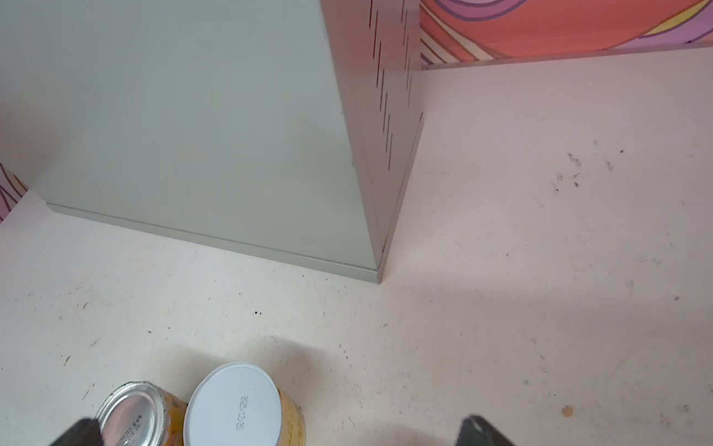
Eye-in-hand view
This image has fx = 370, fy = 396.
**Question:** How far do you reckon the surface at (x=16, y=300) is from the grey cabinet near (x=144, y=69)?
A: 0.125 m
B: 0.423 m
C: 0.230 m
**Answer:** B

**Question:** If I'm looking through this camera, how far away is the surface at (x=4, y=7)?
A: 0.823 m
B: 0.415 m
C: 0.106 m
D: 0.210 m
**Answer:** D

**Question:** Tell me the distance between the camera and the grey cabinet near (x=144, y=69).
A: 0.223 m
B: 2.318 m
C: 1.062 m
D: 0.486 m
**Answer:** A

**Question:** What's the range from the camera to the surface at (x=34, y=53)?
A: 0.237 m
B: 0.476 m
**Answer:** A

